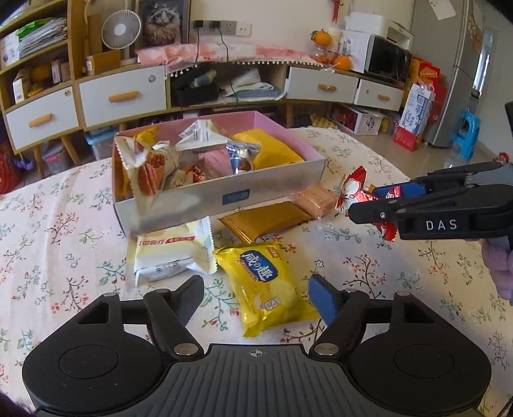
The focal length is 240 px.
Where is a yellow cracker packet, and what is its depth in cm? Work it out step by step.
Location: (264, 282)
Endpoints: (234, 295), (293, 274)
Span in the image = sqrt((293 - 234)^2 + (295 - 274)^2) = 63 px
Actual span: about 4.8 cm
Depth = focal length * actual span / span in the image = 240 * 4.8 / 63 = 18.3 cm
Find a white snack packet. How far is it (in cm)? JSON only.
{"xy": [172, 253], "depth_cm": 19.9}
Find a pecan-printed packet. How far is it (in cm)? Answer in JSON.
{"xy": [146, 167], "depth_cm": 18.3}
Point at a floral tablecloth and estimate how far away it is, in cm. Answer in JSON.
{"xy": [64, 231], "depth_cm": 22.1}
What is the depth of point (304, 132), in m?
0.467
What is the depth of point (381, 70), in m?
1.098
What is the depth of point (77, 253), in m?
0.204
